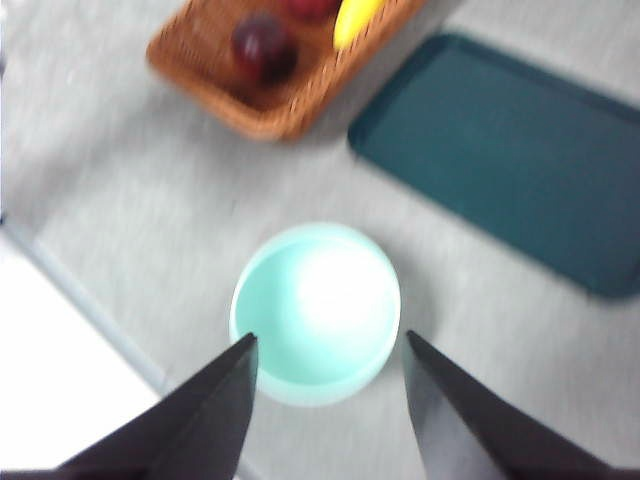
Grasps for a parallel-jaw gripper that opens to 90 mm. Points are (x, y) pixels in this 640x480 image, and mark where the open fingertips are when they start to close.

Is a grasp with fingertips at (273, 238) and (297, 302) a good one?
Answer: Yes

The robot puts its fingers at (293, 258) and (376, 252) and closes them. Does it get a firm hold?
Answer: No

